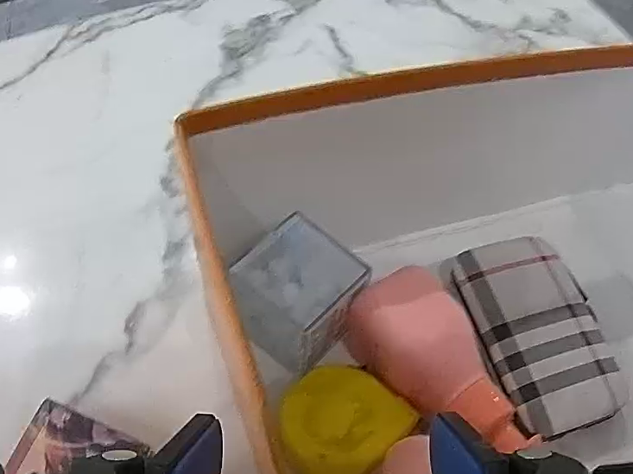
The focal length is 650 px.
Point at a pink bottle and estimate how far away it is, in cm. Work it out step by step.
Position in the image: (405, 326)
Edge pixels: (407, 399), (478, 339)
Span in the image = √((478 - 407)² + (399 - 339)²) = 93 px
True span ≈ 3.9 cm
Distance = focal length × true span / span in the image = 650 × 3.9 / 93 = 27.3 cm
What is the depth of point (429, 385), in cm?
26.1
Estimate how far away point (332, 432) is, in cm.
25.8
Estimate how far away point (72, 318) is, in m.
0.312
